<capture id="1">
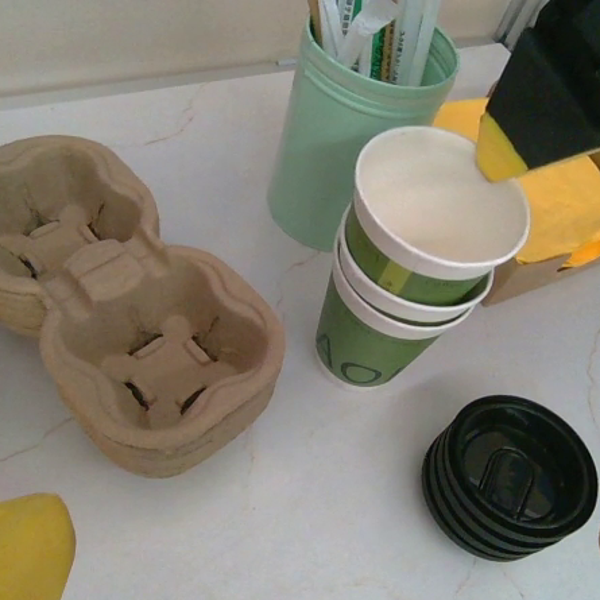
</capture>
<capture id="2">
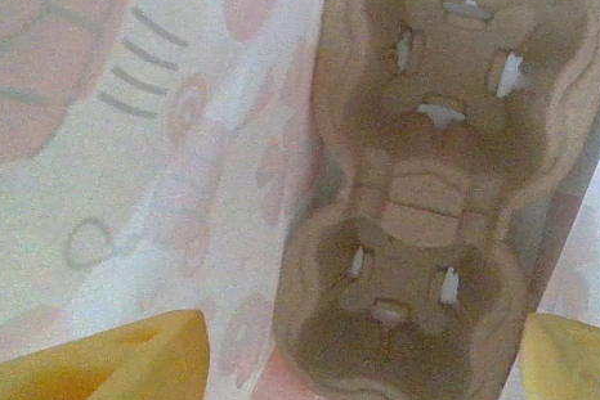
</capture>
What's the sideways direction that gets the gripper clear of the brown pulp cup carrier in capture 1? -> Right.
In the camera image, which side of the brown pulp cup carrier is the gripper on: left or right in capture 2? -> Left.
